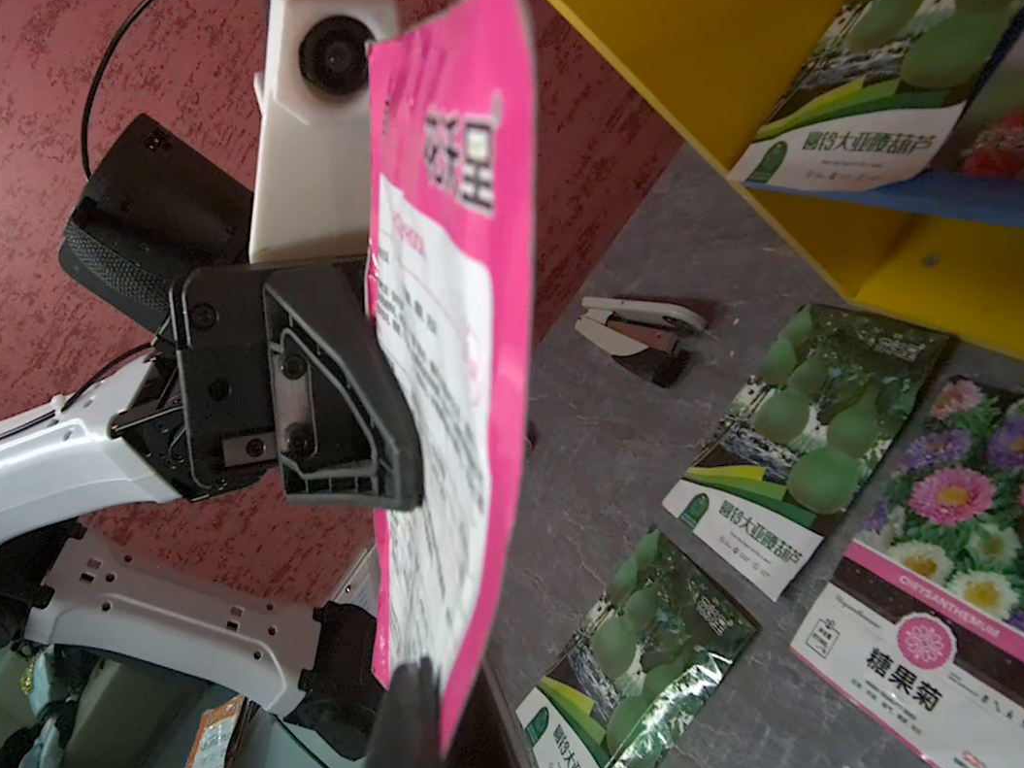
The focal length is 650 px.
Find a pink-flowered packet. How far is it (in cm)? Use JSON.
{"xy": [454, 78], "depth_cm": 6.8}
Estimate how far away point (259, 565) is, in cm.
84.1
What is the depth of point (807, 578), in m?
0.38
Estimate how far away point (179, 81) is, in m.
0.66
